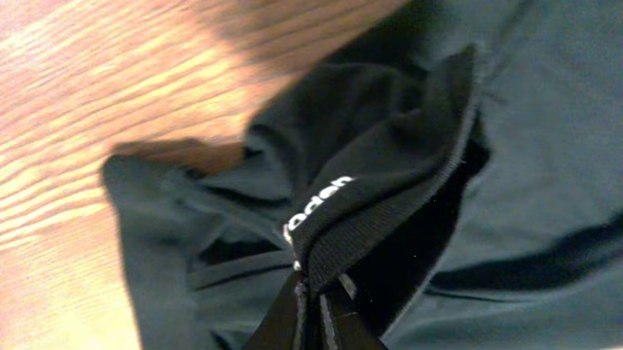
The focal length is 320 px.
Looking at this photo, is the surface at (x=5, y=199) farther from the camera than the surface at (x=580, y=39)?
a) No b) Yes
b) Yes
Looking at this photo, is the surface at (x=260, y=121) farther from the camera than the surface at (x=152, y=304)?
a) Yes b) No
b) No
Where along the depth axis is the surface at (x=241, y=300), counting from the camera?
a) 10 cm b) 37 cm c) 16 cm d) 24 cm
d) 24 cm
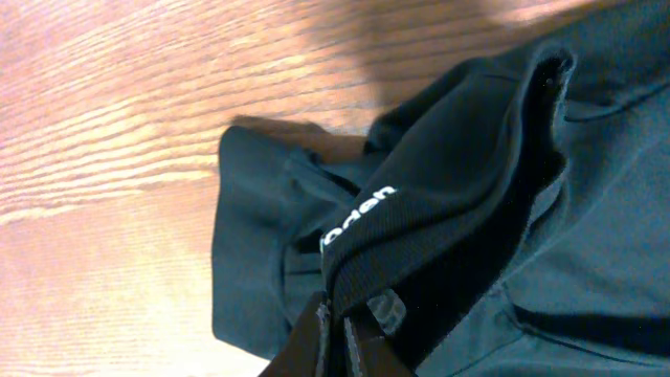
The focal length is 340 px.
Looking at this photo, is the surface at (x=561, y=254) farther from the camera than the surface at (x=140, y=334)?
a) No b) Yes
a) No
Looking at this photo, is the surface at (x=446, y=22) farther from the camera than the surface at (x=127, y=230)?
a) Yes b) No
b) No
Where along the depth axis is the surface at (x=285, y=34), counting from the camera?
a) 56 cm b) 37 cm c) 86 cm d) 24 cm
d) 24 cm
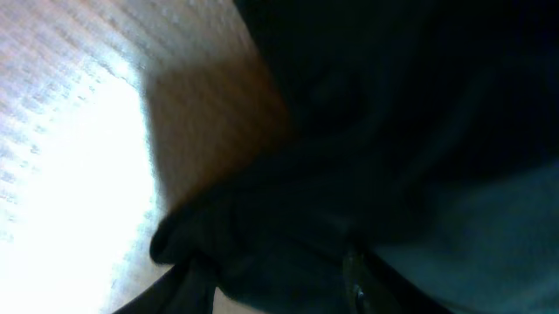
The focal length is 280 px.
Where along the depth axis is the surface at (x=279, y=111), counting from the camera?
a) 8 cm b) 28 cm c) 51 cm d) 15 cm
a) 8 cm
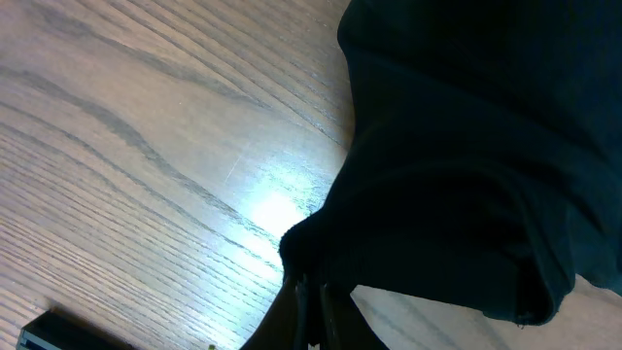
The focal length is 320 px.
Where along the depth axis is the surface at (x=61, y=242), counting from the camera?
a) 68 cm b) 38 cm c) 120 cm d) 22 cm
d) 22 cm
